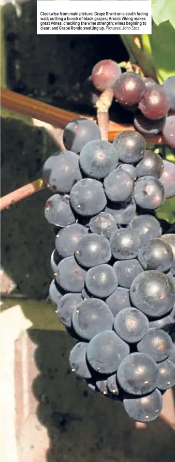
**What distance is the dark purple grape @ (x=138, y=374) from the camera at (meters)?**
approx. 0.252 m

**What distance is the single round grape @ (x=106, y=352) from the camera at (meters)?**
approx. 0.255 m

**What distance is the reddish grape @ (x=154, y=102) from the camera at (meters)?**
approx. 0.277 m

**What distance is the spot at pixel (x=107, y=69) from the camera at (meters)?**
approx. 0.291 m

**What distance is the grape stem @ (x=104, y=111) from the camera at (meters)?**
approx. 0.281 m

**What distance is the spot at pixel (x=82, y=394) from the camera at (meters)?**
approx. 0.359 m

